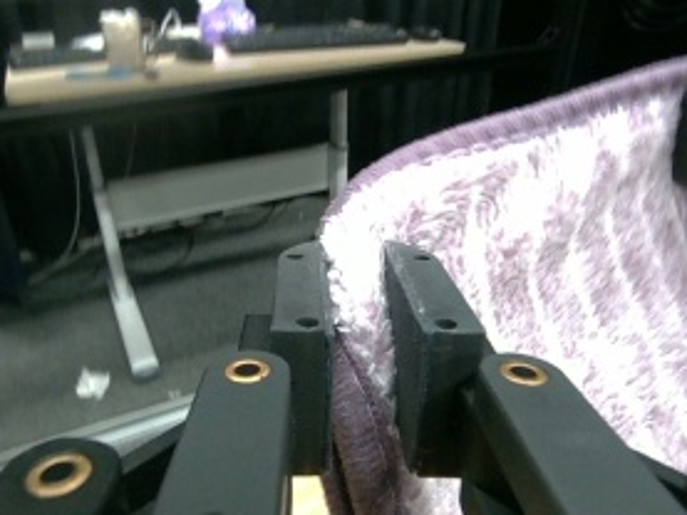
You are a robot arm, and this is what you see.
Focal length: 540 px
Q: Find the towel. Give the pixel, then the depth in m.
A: (566, 283), 0.13 m
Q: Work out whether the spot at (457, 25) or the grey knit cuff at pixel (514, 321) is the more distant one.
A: I don't see a grey knit cuff.
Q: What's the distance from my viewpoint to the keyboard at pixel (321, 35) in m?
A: 1.34 m
